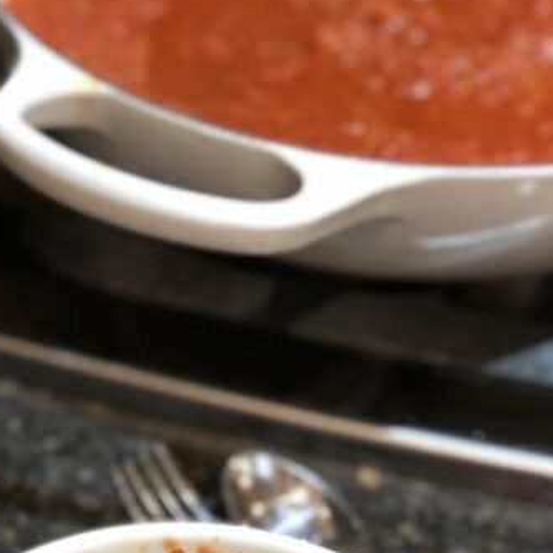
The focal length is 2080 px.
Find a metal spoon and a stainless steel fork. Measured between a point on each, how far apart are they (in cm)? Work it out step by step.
Metal spoon: pixel (284, 499), depth ≈ 60.8 cm
Stainless steel fork: pixel (158, 489), depth ≈ 62.7 cm
Difference in the image plane ≈ 3.8 cm
Depth difference = 62.7 - 60.8 = 1.9 cm
Distance = √(difference in the image plane² + depth difference²) = √(3.8² + 1.9²) = 4.2 cm
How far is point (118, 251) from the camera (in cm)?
66.2
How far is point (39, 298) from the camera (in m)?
0.67
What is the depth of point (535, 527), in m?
0.62
